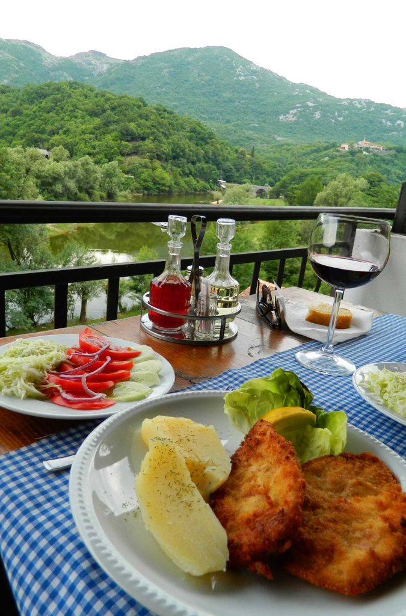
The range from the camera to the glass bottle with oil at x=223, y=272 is 82.1 centimetres.
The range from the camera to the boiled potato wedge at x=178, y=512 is 35.8 centimetres.
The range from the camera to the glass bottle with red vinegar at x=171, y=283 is 78.4 centimetres.
